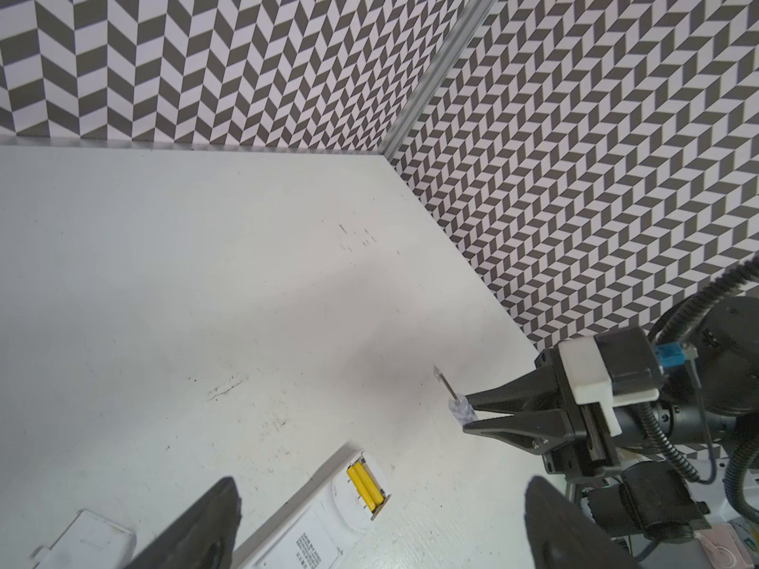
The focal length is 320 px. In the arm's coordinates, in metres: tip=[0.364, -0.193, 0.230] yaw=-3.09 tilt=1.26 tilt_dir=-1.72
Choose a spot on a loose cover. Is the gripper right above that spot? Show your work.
Loose cover: at (89, 542)
Spot straight below the gripper: below the image
Gap right in the image ≈ -0.080 m
Gap up in the image ≈ 0.012 m
Image right, in the arm's axes = (cos(yaw), sin(yaw)) = (cos(-3.09), sin(-3.09)) = (-0.999, -0.052)
Image up, in the arm's axes = (-sin(yaw), cos(yaw)) = (0.052, -0.999)
Move = gap right · image right + gap up · image up = -0.080 · (-0.999, -0.052) + 0.012 · (0.052, -0.999) = (0.081, -0.008) m
New position = tip + move = (0.364, -0.193) + (0.081, -0.008) = (0.445, -0.201) m
Length of the move = √(0.081² + (-0.008)²) = 0.081 m
Lined up (within 0.02 m)? 0.081 ≥ 0.02, so no
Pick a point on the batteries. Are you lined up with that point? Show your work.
Batteries: at (365, 484)
Spot straight below the gripper: below the image
Gap right in the image ≈ 0.117 m
Gap up in the image ≈ 0.068 m
Image right, in the arm's axes = (cos(yaw), sin(yaw)) = (cos(-3.09), sin(-3.09)) = (-0.999, -0.052)
Image up, in the arm's axes = (-sin(yaw), cos(yaw)) = (0.052, -0.999)
Move = gap right · image right + gap up · image up = 0.117 · (-0.999, -0.052) + 0.068 · (0.052, -0.999) = (-0.113, -0.074) m
New position = tip + move = (0.364, -0.193) + (-0.113, -0.074) = (0.251, -0.267) m
Length of the move = √((-0.113)² + (-0.074)²) = 0.135 m
Lined up (within 0.02 m)? 0.135 ≥ 0.02, so no
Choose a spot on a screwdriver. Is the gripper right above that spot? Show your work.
Screwdriver: at (458, 408)
Spot straight below the gripper: below the image
Gap right in the image ≈ 0.137 m
Gap up in the image ≈ 0.099 m
Image right, in the arm's axes = (cos(yaw), sin(yaw)) = (cos(-3.09), sin(-3.09)) = (-0.999, -0.052)
Image up, in the arm's axes = (-sin(yaw), cos(yaw)) = (0.052, -0.999)
Move = gap right · image right + gap up · image up = 0.137 · (-0.999, -0.052) + 0.099 · (0.052, -0.999) = (-0.132, -0.106) m
New position = tip + move = (0.364, -0.193) + (-0.132, -0.106) = (0.232, -0.299) m
Length of the move = √((-0.132)² + (-0.106)²) = 0.169 m
Lined up (within 0.02 m)? 0.169 ≥ 0.02, so no
